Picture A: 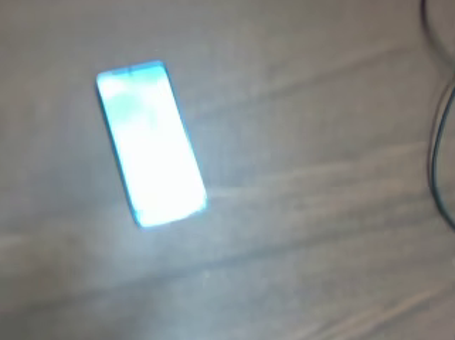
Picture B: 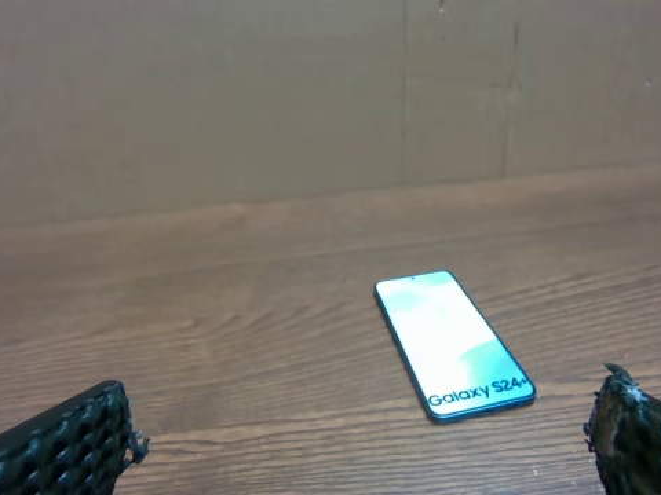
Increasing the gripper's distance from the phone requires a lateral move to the left.
